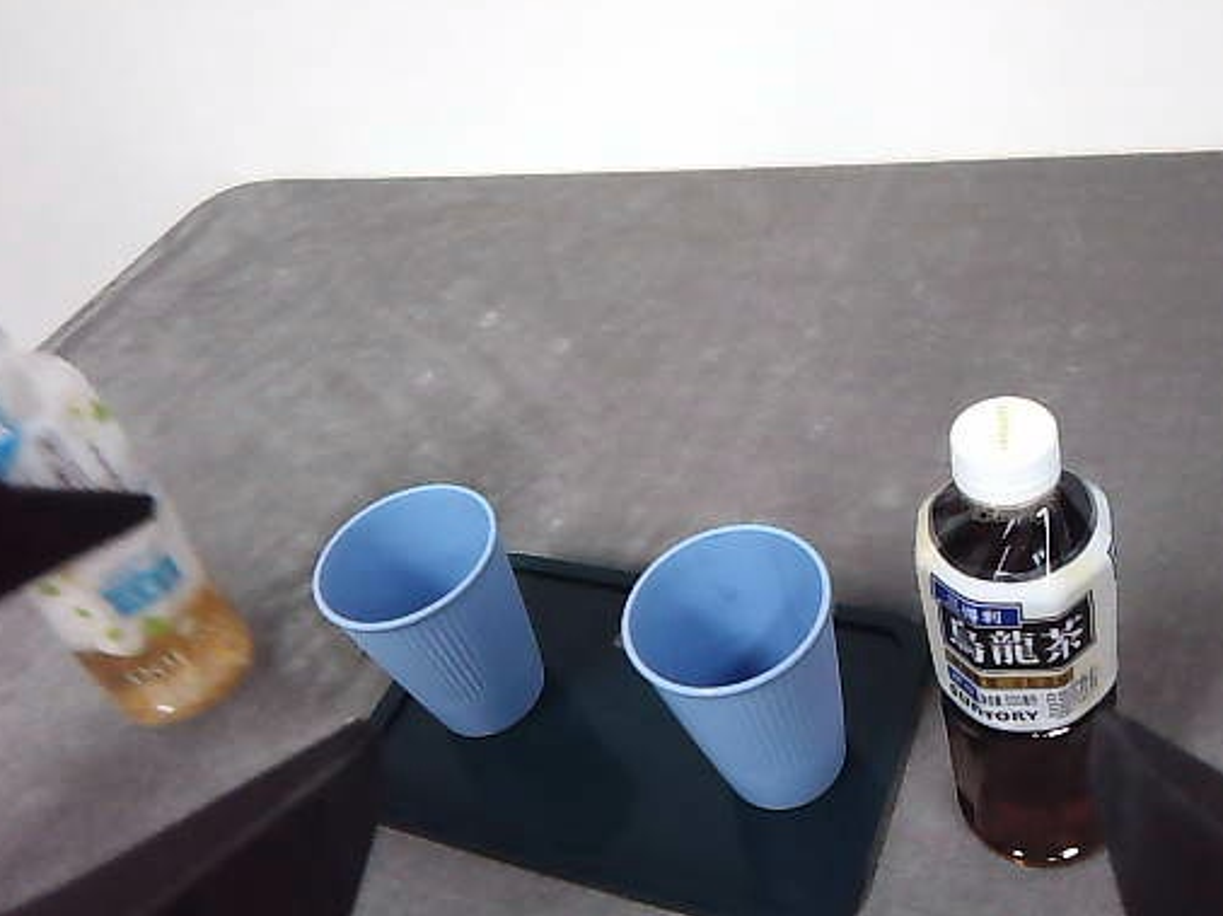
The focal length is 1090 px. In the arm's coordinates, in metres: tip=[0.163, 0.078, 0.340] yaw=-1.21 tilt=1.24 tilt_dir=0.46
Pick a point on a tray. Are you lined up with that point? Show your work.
Tray: at (646, 844)
Going straight down, the gripper lands: below the image
Error right in the image: about -0.126 m
Error up in the image: about 0.182 m
Image right, in the arm's axes = (cos(yaw), sin(yaw)) = (cos(-1.21), sin(-1.21)) = (0.353, -0.936)
Image up, in the arm's axes = (-sin(yaw), cos(yaw)) = (0.936, 0.353)
Move = error right * image right + error up * image up = -0.126 * (0.353, -0.936) + 0.182 * (0.936, 0.353) = (0.126, 0.182) m
Target = tip + move = (0.163, 0.078) + (0.126, 0.182) = (0.289, 0.260) m
Distance to move = sqrt(0.126^2 + 0.182^2) = 0.221 m
Lined up (within 0.02 m)? 0.221 >= 0.02, so no
